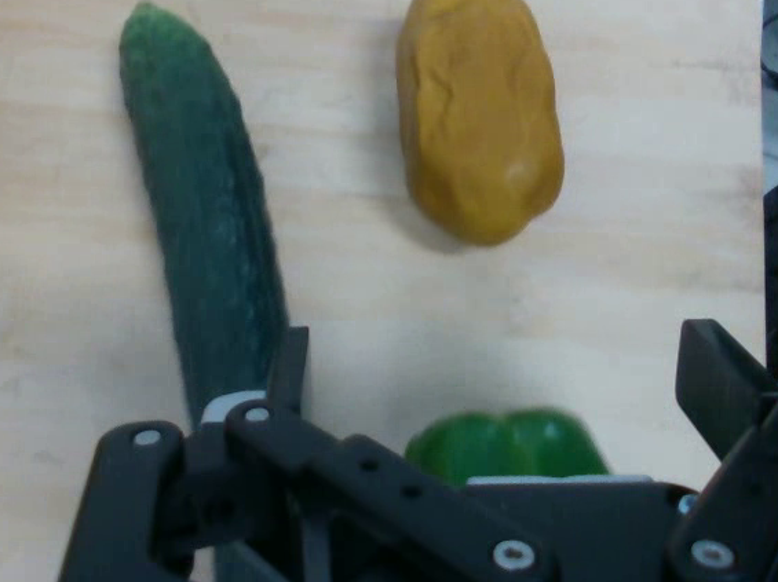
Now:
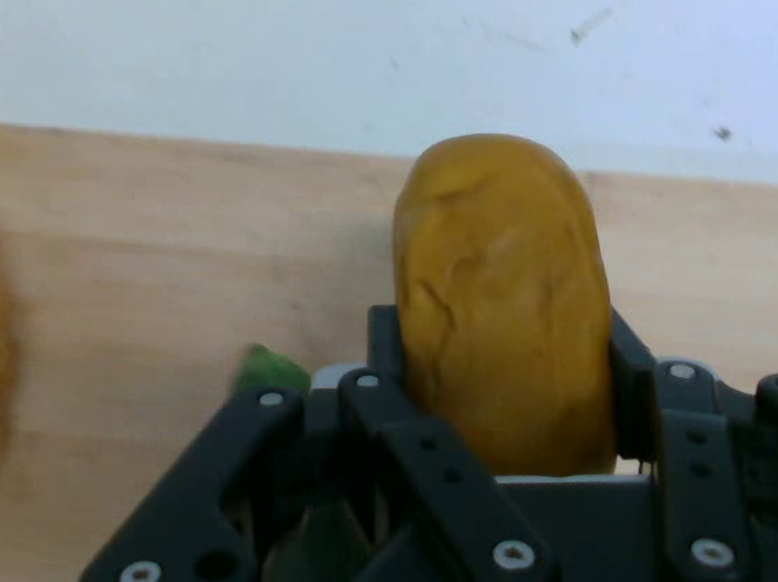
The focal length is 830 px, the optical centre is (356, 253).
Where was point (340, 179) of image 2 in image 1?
out of view
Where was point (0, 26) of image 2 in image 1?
out of view
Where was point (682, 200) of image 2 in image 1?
out of view
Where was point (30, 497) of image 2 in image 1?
out of view
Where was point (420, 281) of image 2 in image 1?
moved
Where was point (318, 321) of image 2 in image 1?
[206, 3]
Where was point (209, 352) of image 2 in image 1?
[105, 31]
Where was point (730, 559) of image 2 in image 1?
on the gripper
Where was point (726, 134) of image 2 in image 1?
out of view
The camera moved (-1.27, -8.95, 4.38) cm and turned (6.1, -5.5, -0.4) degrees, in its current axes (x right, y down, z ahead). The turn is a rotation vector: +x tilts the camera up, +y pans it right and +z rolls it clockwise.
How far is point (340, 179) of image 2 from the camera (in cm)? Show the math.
Match in image 1: out of view, so can't triangulate
Estimated depth ≈ 32.5 cm
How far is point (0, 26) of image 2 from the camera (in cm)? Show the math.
Match in image 1: out of view, so can't triangulate
Estimated depth ≈ 36.9 cm
